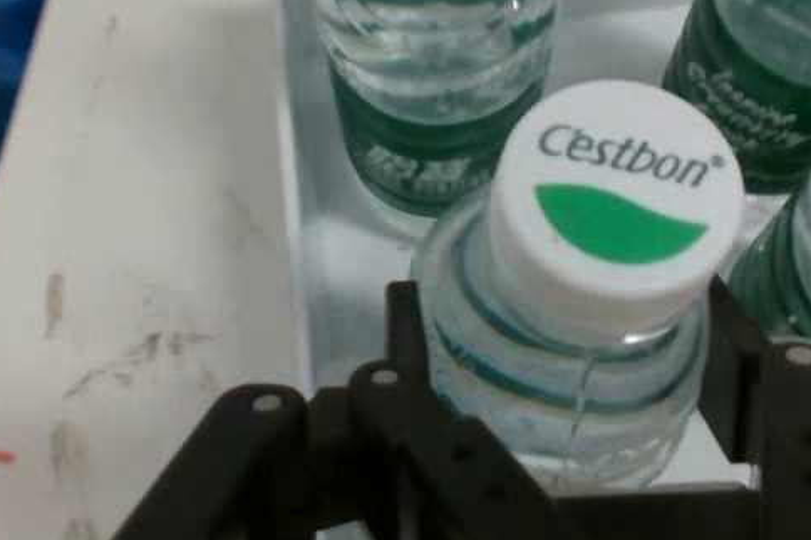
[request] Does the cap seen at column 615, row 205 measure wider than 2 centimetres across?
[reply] Yes.
